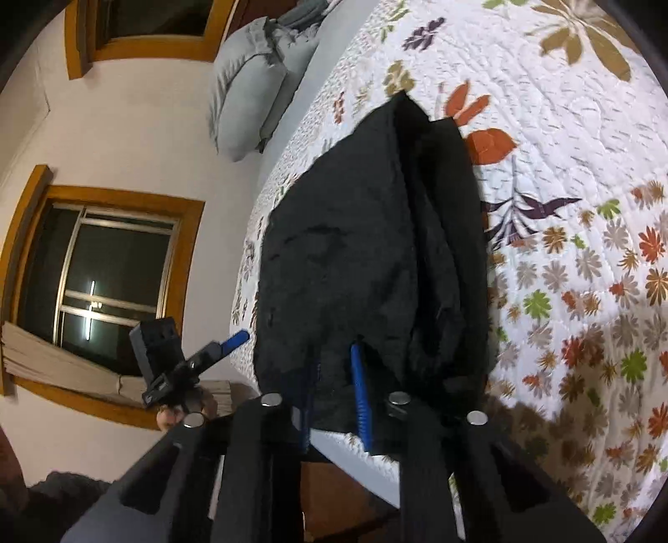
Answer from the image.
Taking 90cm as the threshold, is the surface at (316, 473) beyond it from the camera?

yep

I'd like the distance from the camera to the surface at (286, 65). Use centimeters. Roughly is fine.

Roughly 82cm from the viewpoint.

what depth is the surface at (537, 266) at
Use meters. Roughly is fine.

Approximately 0.09m.

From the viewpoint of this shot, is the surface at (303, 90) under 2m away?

yep

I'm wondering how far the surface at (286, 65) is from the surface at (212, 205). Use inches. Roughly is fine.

Estimated: 49in.

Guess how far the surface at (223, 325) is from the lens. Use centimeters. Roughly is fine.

That's 163cm.

